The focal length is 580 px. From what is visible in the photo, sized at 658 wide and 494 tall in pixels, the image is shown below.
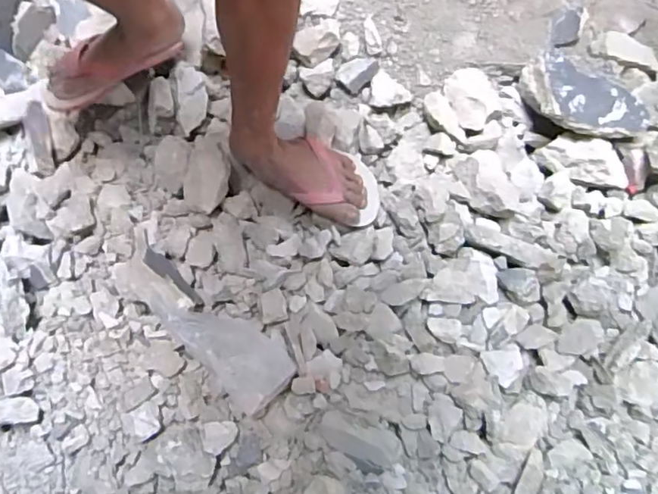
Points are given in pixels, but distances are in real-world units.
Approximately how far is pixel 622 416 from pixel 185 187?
2.454ft

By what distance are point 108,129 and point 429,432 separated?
718 mm

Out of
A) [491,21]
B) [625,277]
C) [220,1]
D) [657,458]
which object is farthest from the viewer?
[491,21]

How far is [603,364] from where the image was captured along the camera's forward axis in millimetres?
867

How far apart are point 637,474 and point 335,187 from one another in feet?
1.958

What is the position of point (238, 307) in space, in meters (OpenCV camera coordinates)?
(-0.140, 0.093, 0.889)

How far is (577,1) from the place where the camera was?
102.8cm

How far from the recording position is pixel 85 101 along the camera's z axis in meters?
0.896

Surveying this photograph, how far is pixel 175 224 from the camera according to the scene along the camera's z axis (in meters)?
0.977

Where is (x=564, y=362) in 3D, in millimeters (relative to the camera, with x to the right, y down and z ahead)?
(353, 173, 876)

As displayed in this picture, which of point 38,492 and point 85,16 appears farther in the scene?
point 85,16

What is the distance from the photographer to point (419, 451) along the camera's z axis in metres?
0.828

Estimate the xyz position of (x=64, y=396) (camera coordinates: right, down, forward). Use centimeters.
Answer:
(-39.7, 22.5, 85.8)

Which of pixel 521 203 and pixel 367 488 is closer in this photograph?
pixel 367 488

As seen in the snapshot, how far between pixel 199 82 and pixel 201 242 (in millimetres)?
286

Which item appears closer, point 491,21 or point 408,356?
point 408,356

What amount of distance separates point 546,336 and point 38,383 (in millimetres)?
762

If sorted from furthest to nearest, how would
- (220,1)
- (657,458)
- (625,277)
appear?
(625,277), (657,458), (220,1)

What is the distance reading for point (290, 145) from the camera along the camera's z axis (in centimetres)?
87.9

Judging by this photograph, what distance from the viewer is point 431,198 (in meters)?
0.917

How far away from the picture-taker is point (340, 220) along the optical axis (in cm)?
87.6

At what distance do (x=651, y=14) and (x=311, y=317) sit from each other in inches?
31.90

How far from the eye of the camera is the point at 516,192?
3.038 feet
